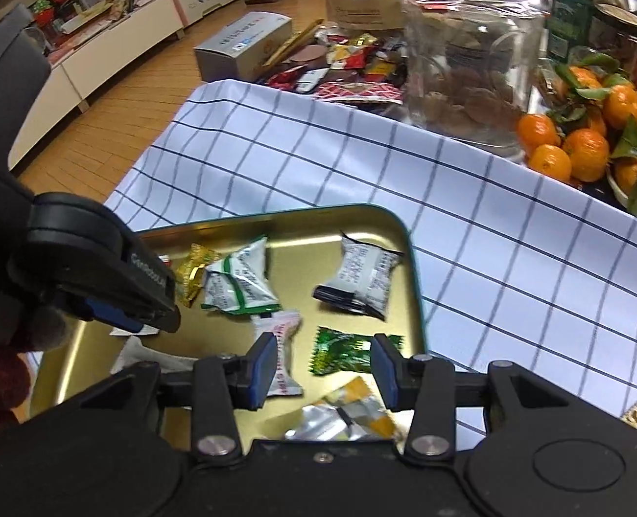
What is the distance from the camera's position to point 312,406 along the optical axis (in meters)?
0.213

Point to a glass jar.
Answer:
(468,58)

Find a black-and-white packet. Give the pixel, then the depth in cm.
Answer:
(360, 273), 24.9 cm

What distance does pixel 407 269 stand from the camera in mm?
261

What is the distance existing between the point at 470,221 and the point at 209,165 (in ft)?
0.799

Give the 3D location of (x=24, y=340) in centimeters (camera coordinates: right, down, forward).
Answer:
(-11.8, 3.3, 10.8)

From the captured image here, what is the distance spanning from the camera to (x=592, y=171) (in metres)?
0.231

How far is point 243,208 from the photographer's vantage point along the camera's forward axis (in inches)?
12.84

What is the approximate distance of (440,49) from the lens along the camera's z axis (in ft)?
0.849

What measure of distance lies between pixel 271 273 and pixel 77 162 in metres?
1.281

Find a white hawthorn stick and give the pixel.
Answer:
(279, 337)

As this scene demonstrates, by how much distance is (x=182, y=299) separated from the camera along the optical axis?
0.295m

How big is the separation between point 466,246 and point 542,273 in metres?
0.065

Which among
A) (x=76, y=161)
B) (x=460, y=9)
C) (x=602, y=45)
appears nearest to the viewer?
(x=460, y=9)

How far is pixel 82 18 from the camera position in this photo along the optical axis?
130.0cm

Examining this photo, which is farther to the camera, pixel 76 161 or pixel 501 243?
pixel 76 161

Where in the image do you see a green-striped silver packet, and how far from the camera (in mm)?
(238, 285), 267 mm

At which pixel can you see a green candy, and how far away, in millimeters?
(341, 354), 233 millimeters

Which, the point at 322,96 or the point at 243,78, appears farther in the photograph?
the point at 243,78

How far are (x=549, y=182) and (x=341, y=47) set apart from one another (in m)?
0.383

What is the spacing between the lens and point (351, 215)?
28.1cm

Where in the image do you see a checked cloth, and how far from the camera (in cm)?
[512, 249], 25.4 cm

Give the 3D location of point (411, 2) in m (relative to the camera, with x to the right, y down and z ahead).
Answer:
(0.077, -0.214, 0.243)
